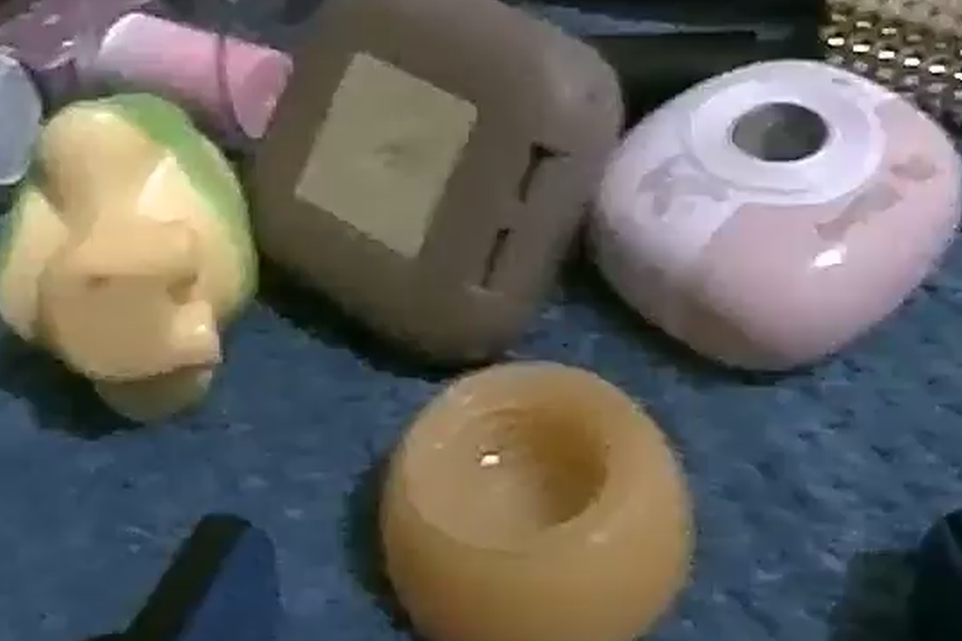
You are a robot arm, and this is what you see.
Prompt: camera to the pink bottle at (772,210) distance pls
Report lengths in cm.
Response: I'd say 13.7 cm.

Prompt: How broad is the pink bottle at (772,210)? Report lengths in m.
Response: I'd put it at 0.043 m.

